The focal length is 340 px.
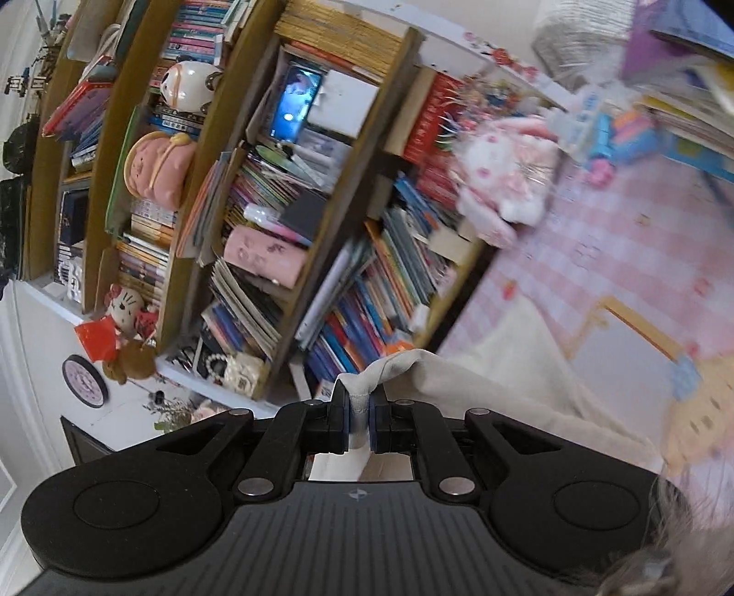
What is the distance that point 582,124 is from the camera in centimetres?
36.6

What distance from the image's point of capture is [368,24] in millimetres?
460

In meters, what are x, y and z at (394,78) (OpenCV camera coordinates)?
(0.071, -0.402, 0.511)

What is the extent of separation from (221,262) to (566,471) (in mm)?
705

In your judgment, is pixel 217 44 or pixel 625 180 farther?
pixel 217 44

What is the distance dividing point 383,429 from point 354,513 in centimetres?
4.0

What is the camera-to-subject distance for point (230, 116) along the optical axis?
56.1 centimetres

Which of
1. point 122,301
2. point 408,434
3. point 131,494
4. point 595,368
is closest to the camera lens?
point 131,494

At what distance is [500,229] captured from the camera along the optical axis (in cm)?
51.5

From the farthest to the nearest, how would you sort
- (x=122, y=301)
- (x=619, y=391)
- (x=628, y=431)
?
(x=122, y=301), (x=619, y=391), (x=628, y=431)

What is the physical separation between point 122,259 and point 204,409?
47.7cm

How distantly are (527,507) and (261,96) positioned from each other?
2.392 ft

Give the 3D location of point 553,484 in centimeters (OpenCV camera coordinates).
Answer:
(3.7, 3.4, 4.9)

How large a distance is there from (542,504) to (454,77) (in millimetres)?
706

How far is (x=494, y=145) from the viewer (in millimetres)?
465

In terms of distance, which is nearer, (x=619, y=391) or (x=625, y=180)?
(x=619, y=391)

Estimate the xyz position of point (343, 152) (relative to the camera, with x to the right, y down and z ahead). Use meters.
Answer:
(-0.020, -0.263, 0.558)

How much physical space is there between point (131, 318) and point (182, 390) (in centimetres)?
29.8

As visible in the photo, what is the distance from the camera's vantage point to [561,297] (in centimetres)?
37.8

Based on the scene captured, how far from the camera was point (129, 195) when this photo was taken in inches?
26.46

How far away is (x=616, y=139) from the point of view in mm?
306

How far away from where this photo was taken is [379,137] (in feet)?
2.064
